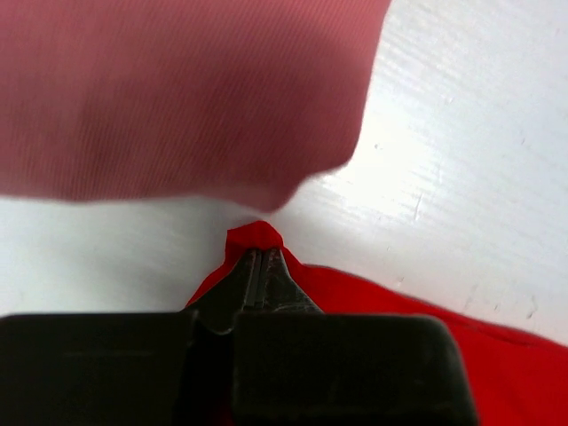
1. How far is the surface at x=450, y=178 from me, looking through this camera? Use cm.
About 15.2 cm from the camera.
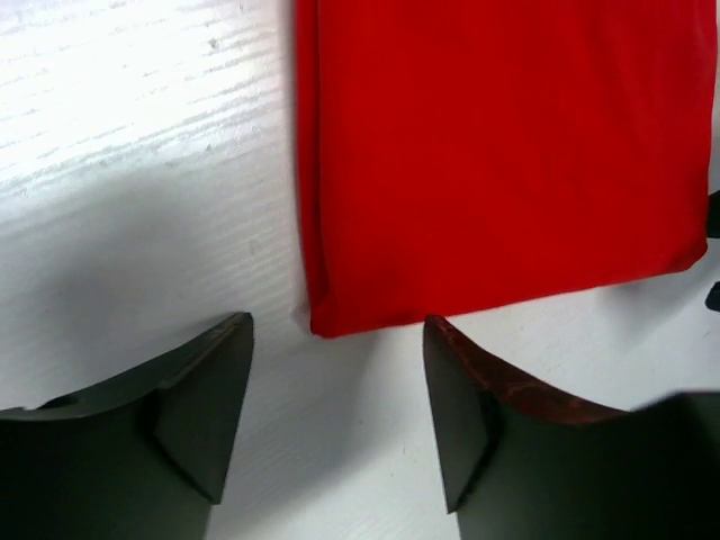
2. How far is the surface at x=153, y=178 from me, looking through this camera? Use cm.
About 13.1 cm from the camera.
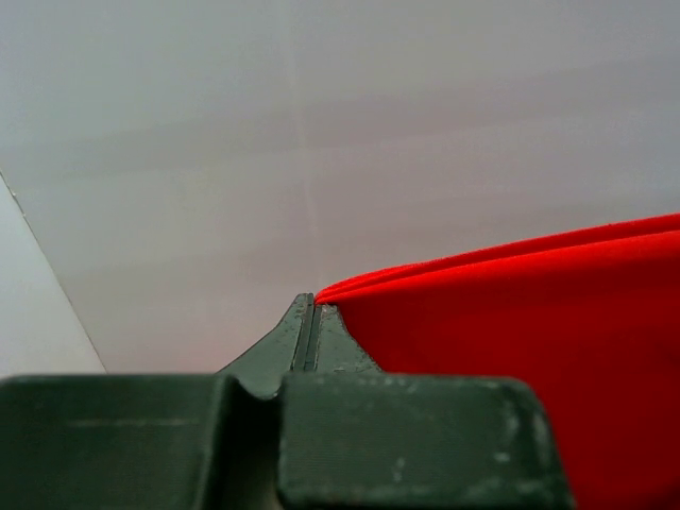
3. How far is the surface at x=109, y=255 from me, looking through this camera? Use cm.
About 58.4 cm from the camera.
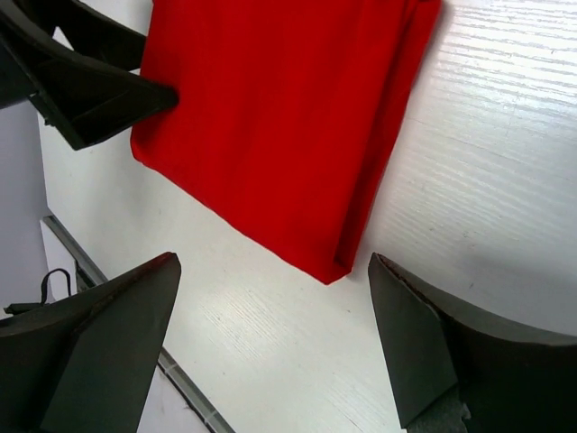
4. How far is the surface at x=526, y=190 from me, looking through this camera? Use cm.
About 16.9 cm from the camera.
